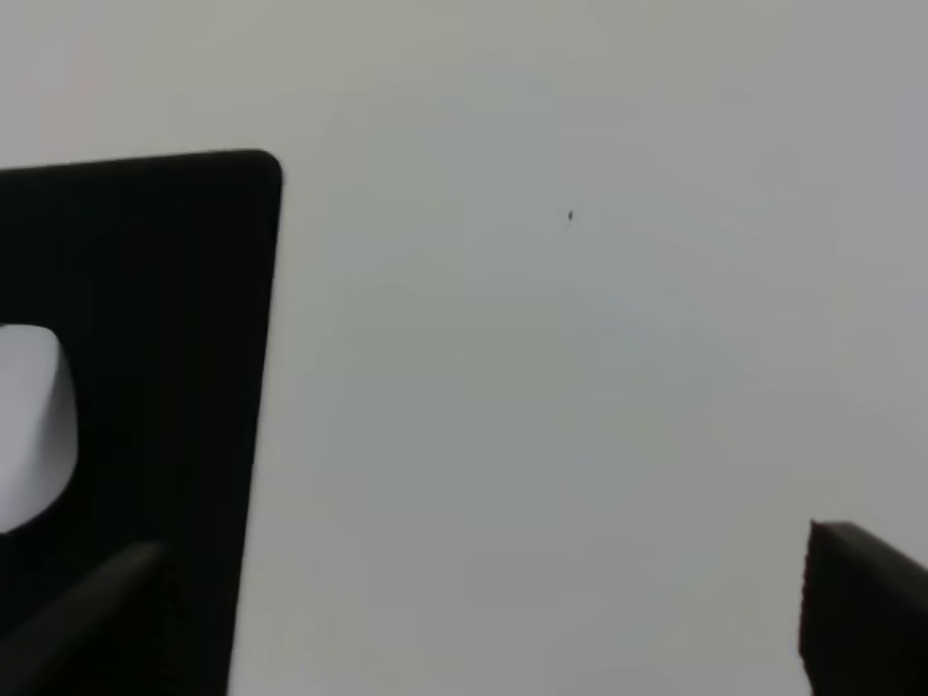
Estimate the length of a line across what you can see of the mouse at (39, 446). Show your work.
Actual span ≈ 8.9 cm
Endpoints: (39, 326), (39, 515)
Apparent span = 515 - 326 = 189 px
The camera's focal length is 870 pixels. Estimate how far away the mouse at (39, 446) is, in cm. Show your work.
Depth = focal length · actual span / apparent span = 870 · 8.9 / 189 = 41.0 cm
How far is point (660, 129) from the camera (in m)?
0.441
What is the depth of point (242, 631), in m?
0.359
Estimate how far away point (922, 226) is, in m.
0.396
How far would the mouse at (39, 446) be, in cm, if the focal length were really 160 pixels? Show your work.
Depth = focal length · actual span / apparent span = 160 · 8.9 / 189 = 7.5 cm
